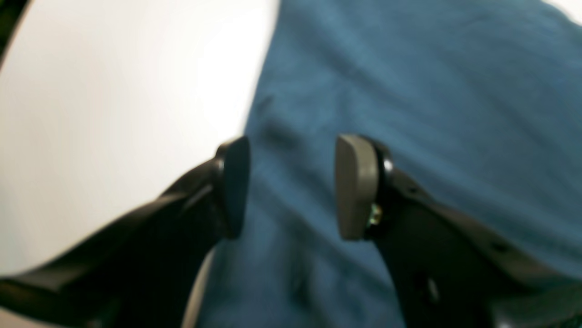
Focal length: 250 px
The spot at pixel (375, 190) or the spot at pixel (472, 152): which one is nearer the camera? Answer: the spot at pixel (375, 190)
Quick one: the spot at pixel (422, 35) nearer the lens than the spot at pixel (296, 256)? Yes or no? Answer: no
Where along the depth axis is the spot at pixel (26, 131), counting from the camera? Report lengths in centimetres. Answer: 20.2 cm
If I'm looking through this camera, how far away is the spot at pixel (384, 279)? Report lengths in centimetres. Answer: 20.0 cm
